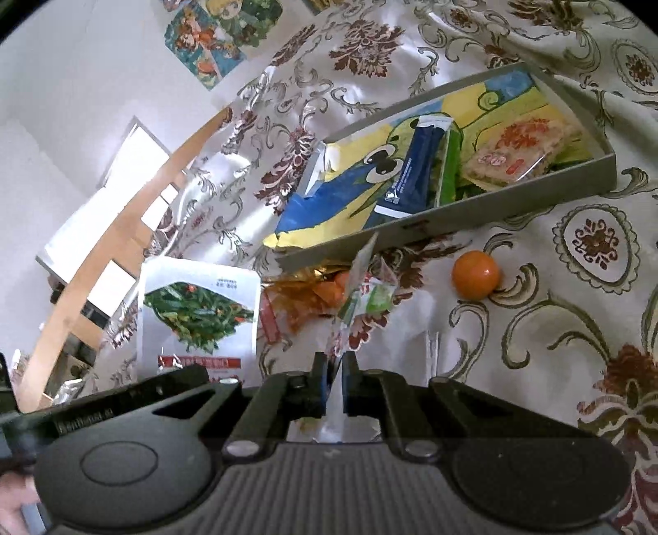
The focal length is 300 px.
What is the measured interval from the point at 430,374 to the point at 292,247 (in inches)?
7.84

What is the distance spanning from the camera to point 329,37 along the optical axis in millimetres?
508

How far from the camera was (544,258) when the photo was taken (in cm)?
17.0

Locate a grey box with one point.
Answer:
[452, 214]

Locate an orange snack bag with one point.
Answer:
(313, 296)

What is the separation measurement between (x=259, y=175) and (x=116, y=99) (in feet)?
4.53

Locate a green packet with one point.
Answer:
(450, 165)

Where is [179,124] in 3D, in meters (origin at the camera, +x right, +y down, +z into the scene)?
(-0.749, -0.784, 1.201)

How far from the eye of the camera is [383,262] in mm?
278

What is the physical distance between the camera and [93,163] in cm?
150.7

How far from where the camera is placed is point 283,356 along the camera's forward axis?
277 mm

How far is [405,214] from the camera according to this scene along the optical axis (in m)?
0.27

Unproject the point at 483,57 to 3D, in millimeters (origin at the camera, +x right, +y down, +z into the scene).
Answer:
(227, -345, 323)

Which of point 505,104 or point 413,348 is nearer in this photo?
point 413,348

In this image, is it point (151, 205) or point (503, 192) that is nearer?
point (503, 192)

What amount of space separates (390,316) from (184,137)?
4.949 ft

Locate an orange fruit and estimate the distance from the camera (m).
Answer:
(475, 274), 0.193 m

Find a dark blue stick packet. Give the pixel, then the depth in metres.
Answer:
(415, 165), 0.295 metres

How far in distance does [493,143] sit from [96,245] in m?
0.72

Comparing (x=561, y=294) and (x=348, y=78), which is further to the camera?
(x=348, y=78)

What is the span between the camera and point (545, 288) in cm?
15.9

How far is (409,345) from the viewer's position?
20.8 centimetres

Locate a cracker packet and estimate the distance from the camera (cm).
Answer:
(522, 152), 21.0 cm
